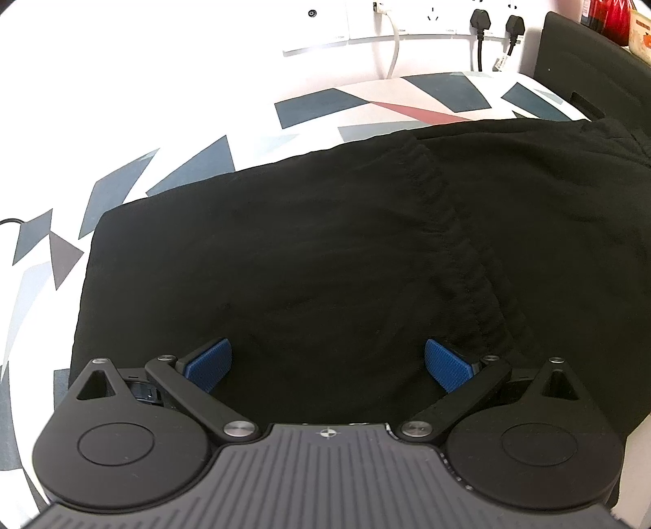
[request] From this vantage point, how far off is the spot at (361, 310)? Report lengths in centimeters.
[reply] approx. 15.2 centimeters
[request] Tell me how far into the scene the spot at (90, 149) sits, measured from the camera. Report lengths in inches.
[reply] approx. 11.8 inches
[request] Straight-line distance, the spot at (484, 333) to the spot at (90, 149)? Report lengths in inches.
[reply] approx. 19.1 inches
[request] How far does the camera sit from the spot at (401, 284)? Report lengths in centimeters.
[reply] approx. 15.8 centimeters
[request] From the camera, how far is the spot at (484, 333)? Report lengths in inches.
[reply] approx. 5.5 inches
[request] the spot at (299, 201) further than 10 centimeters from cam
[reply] yes
